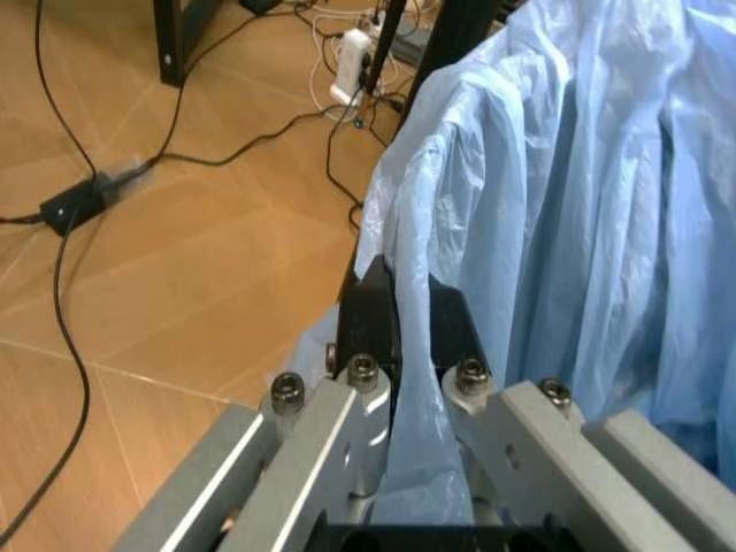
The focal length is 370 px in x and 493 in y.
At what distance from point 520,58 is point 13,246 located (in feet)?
2.918

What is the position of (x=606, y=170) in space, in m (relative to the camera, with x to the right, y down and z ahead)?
(0.095, -0.032, 0.147)

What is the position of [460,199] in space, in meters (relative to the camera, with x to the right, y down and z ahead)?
(0.033, -0.021, 0.132)

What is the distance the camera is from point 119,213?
2.525 feet

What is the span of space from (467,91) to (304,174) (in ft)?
2.954

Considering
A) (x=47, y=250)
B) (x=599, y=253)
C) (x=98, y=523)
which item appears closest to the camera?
(x=599, y=253)

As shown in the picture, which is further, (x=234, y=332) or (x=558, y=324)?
(x=234, y=332)

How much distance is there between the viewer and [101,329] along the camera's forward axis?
0.645 metres

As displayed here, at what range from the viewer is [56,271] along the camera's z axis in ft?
2.190

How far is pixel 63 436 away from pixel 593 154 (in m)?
0.717

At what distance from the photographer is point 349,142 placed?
1.112 meters

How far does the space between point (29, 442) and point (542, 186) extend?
71.8cm

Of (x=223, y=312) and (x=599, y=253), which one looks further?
(x=223, y=312)

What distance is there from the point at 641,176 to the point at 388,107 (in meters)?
1.199

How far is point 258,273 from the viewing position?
2.599 ft

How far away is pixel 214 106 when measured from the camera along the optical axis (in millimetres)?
1026

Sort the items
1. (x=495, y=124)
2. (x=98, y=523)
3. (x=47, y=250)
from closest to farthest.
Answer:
1. (x=495, y=124)
2. (x=98, y=523)
3. (x=47, y=250)

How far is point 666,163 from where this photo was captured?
149 millimetres

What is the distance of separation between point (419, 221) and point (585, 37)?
0.096 meters

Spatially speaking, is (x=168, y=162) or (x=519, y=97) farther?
(x=168, y=162)

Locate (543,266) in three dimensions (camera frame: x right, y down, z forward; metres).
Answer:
(0.076, -0.004, 0.161)

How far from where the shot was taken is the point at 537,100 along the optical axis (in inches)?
5.50

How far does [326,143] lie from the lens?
3.537ft
